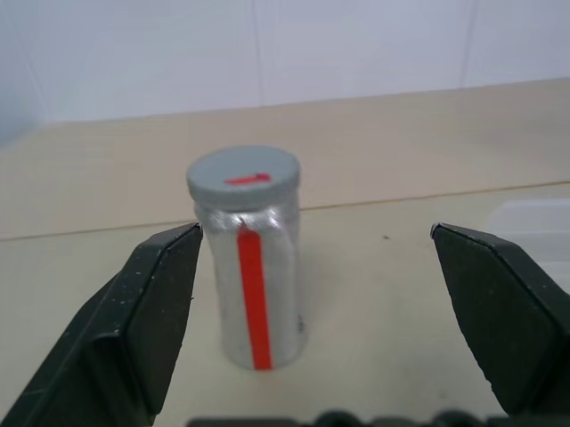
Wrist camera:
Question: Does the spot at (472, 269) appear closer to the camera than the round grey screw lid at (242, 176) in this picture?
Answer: yes

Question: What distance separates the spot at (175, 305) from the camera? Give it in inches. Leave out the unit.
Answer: 3.1

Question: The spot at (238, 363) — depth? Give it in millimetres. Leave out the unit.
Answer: 192

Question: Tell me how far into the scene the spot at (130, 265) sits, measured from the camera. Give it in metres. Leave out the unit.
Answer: 0.070

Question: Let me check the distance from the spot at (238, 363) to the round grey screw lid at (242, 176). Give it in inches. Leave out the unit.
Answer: 4.2

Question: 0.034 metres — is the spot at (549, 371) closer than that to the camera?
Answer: no

